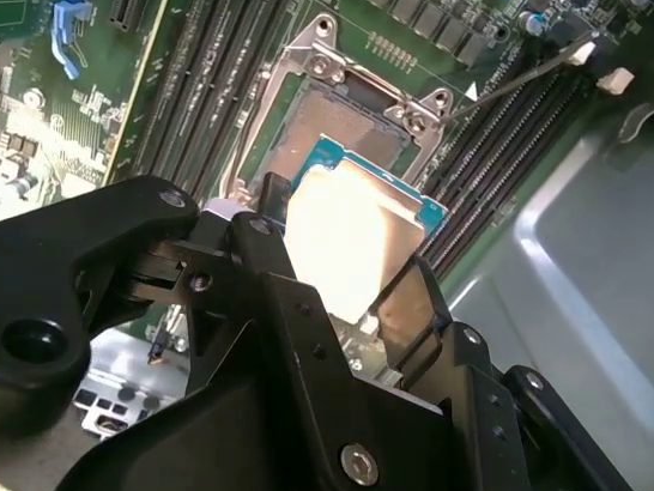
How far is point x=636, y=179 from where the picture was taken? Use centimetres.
17.5 centimetres
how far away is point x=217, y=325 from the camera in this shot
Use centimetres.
10.3 centimetres
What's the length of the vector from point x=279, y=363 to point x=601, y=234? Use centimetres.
15.4 centimetres
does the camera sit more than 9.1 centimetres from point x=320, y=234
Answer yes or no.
yes
